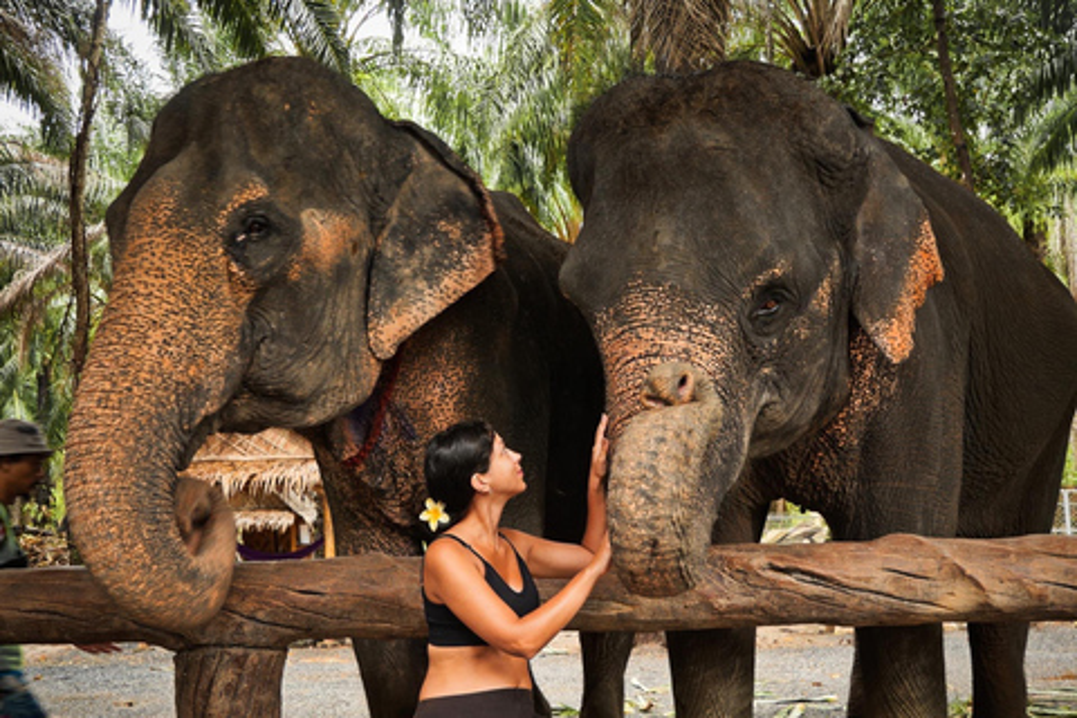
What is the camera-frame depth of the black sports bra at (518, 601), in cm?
311.6
